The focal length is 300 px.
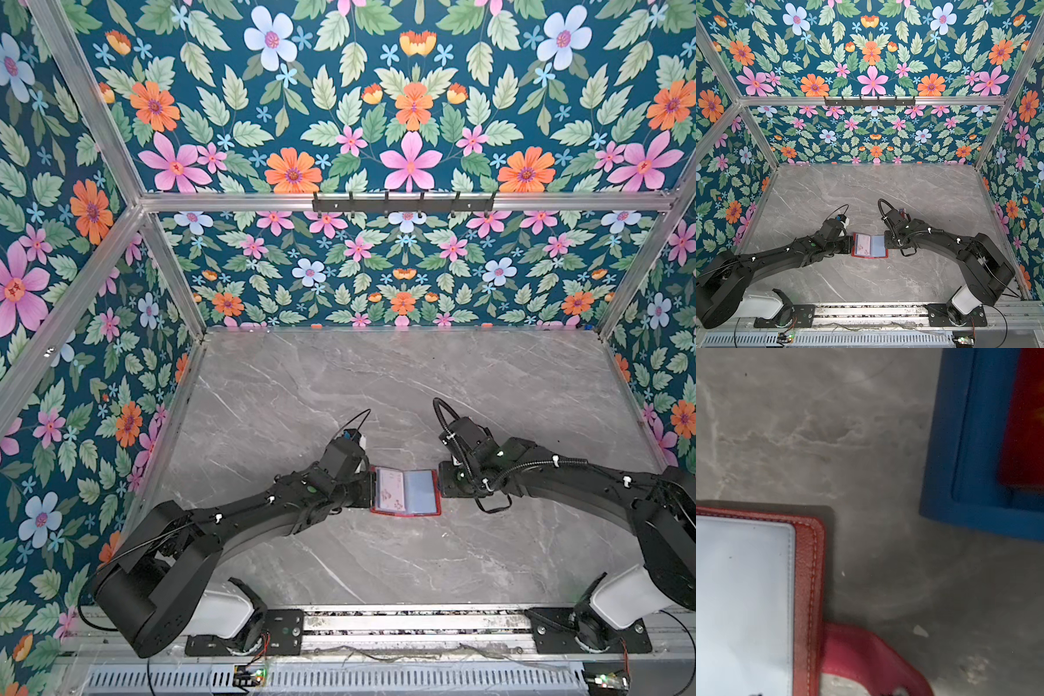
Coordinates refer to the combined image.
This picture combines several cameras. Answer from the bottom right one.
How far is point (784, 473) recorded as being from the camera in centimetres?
11.6

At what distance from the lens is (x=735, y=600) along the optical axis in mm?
111

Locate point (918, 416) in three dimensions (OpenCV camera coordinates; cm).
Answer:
(1.6, -3.4, 11.2)

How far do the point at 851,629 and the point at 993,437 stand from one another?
8.0 centimetres

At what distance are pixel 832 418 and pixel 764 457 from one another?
30 mm

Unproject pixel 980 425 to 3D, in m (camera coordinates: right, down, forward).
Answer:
(0.031, -0.026, 0.096)

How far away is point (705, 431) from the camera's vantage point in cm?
11.6

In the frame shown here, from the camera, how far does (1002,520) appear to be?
0.08m

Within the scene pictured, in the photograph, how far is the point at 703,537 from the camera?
0.11m

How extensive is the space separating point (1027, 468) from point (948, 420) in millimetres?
25

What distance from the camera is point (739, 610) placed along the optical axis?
11.1cm

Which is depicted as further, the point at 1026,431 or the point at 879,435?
the point at 879,435

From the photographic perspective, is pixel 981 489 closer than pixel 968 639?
Yes

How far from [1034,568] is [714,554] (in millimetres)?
119

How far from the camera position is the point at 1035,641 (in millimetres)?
117

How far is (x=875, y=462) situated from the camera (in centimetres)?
11.4

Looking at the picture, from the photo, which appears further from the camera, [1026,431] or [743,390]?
[743,390]

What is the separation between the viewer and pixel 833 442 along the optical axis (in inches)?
4.49

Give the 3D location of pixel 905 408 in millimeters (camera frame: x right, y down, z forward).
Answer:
(11, -37, 112)

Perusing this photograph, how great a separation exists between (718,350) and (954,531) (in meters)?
0.11

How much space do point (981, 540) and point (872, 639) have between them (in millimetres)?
53
